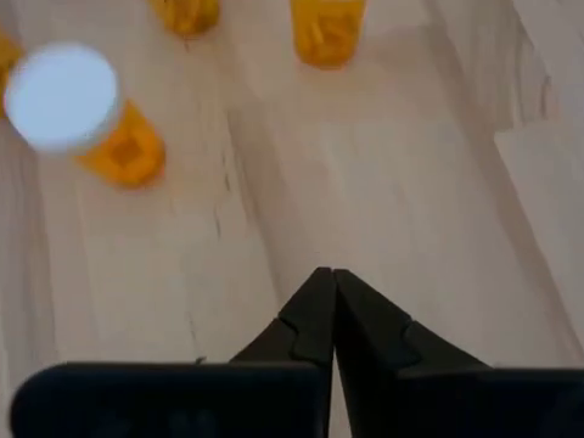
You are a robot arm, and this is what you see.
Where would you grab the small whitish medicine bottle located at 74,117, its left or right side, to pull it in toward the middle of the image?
right

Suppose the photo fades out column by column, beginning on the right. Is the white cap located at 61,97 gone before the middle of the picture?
no

